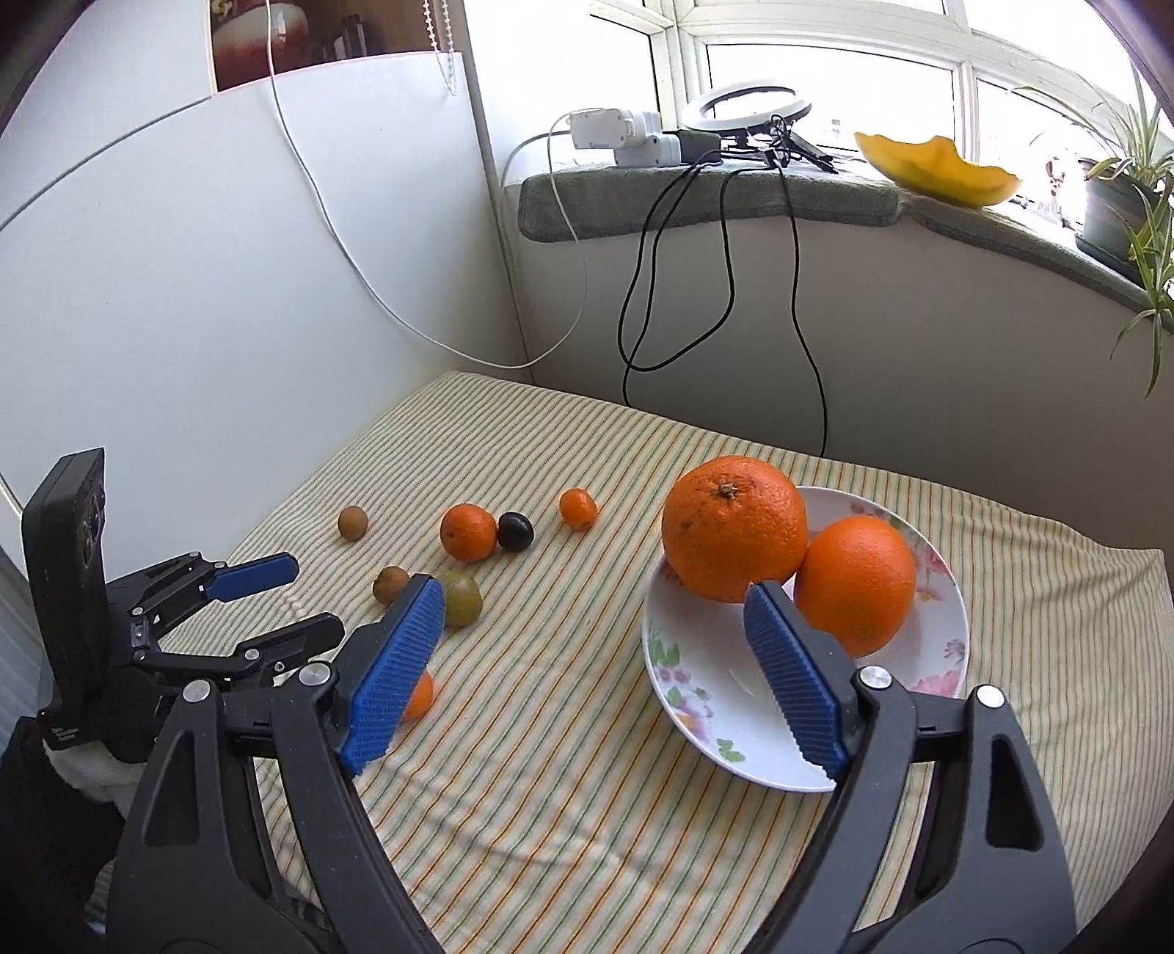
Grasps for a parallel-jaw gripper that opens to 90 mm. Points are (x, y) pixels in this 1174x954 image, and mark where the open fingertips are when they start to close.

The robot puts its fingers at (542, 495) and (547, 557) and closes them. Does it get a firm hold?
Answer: No

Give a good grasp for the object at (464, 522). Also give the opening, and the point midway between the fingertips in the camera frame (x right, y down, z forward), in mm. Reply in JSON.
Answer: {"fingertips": [[432, 557], [547, 534]], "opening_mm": 82, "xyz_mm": [-68, 54, 291]}

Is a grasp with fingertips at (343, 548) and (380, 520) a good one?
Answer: No

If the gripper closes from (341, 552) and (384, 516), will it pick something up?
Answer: No

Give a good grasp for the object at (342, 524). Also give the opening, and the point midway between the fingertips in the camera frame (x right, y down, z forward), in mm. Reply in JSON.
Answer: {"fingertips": [[335, 545], [375, 509]], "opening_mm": 46, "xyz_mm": [-189, 50, 326]}

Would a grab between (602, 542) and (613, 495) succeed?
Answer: No

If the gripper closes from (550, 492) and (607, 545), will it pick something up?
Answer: Yes

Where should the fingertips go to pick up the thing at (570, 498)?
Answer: [[567, 545], [590, 489]]

